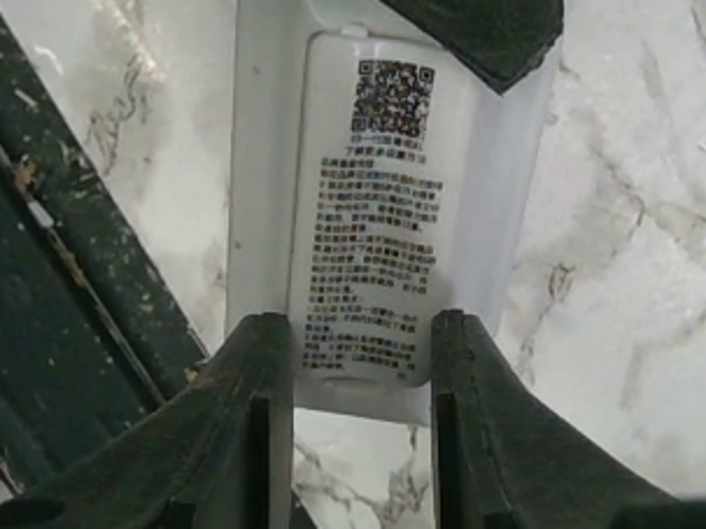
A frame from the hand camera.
[INFO] the printed label @ [376, 220] depth: 139 mm
[INFO] the spot at pixel [26, 469] depth: 348 mm
[INFO] the spot at pixel [159, 364] depth: 339 mm
[INFO] the spot at pixel [315, 427] depth: 341 mm
